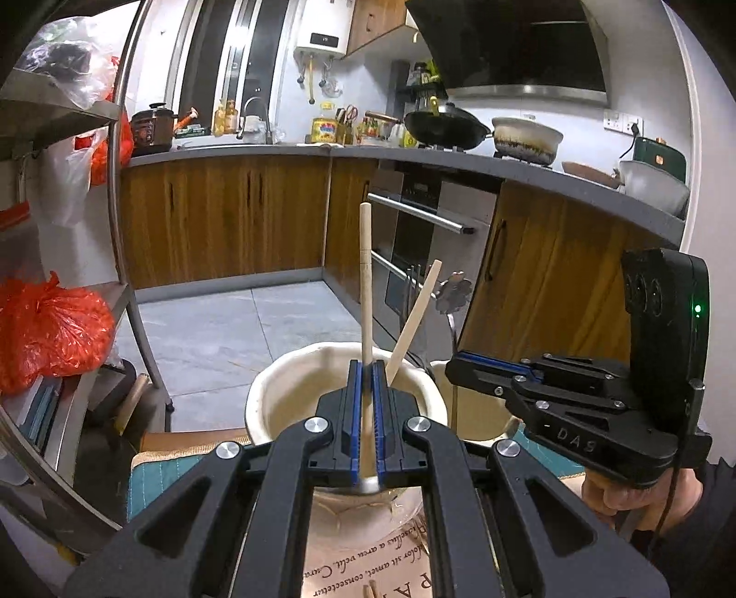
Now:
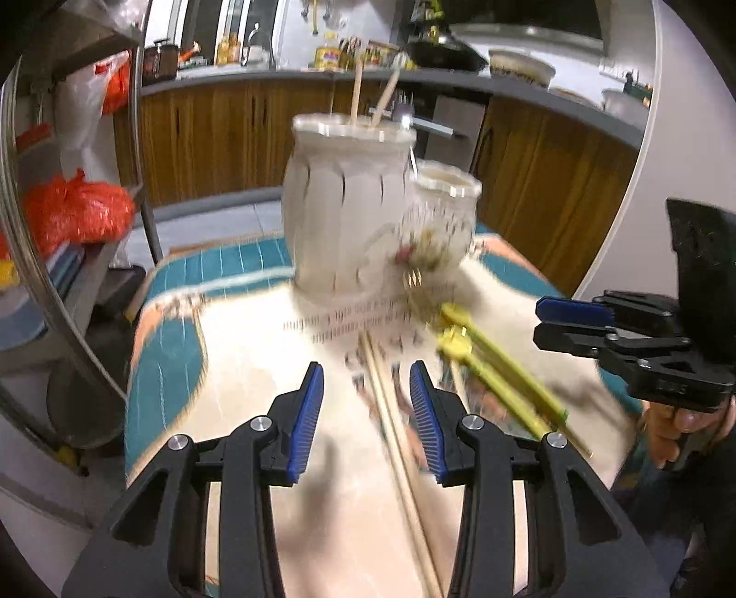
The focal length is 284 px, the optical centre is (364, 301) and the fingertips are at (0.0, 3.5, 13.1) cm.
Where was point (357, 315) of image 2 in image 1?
[361, 563]
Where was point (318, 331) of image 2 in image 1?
[319, 586]
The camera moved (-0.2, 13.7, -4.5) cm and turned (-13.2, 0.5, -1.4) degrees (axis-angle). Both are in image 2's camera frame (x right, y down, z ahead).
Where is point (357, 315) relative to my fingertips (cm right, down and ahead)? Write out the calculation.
In image 1: (361, 563)
Lens distortion: too large to triangulate
Depth by eye ≈ 21.7 cm
Right of the camera = (x - centre x) · depth / focal length = (357 - 364) · 21.7 / 284 = -0.5 cm
Down from the camera = (y - centre y) · depth / focal length = (315 - 301) · 21.7 / 284 = 1.1 cm
Offset = (right, down, depth) - fingertips = (-0.5, 1.1, 21.7) - (0.0, 3.5, 13.1) = (-0.5, -2.4, 8.6) cm
Would closing now pinch that exact spot? no
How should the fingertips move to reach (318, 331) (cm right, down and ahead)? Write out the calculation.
In image 1: (319, 586)
Lens distortion: too large to triangulate
Depth by eye ≈ 19.9 cm
Right of the camera = (x - centre x) · depth / focal length = (318 - 364) · 19.9 / 284 = -3.2 cm
Down from the camera = (y - centre y) · depth / focal length = (331 - 301) · 19.9 / 284 = 2.1 cm
Offset = (right, down, depth) - fingertips = (-3.2, 2.1, 19.9) - (0.0, 3.5, 13.1) = (-3.2, -1.4, 6.8) cm
Would closing now pinch that exact spot? no
